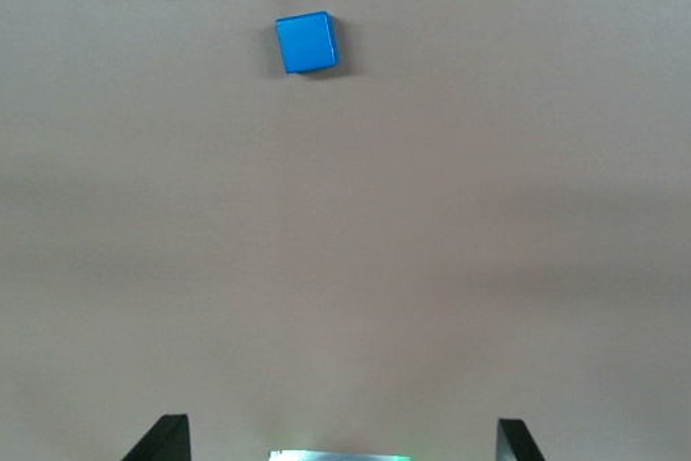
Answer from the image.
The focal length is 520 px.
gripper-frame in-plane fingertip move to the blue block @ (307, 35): 59 millimeters left and 213 millimeters up.
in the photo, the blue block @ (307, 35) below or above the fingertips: Above.
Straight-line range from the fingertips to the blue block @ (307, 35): 418 millimeters.
